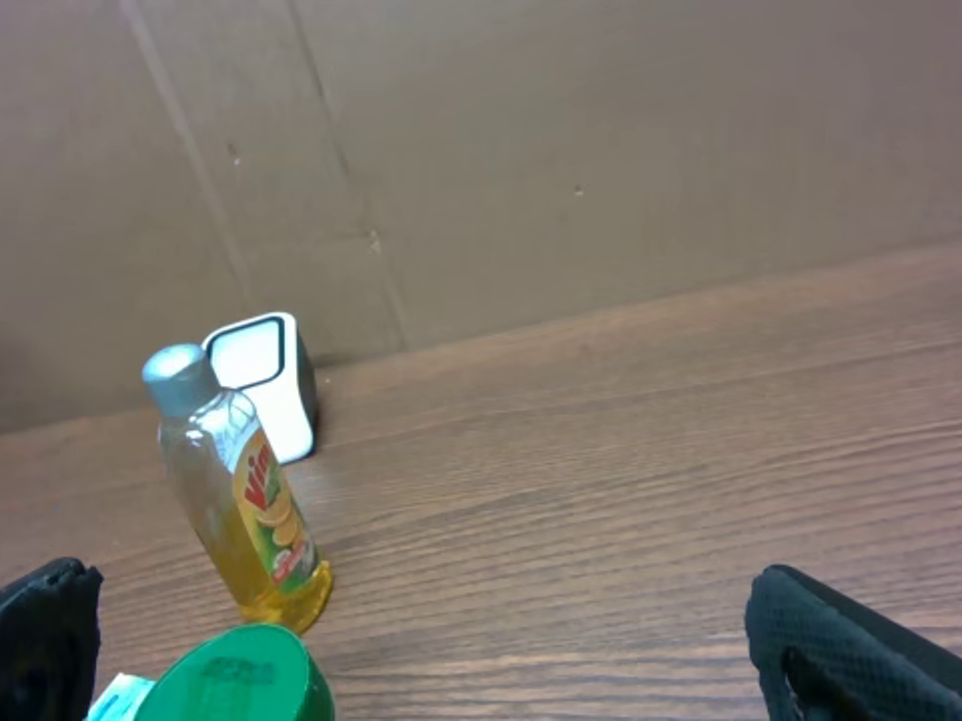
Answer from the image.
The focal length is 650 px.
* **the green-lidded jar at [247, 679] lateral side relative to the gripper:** Left.
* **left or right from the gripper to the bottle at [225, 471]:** Left.
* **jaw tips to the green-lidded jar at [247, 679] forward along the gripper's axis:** 9 centimetres.
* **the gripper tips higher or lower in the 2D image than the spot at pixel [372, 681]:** Higher.
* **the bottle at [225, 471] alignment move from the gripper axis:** 10 centimetres left, 11 centimetres down.
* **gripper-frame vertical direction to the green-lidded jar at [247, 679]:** Down.
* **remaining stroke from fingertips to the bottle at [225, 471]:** 19 centimetres.
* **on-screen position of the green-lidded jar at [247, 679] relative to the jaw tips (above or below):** Below.
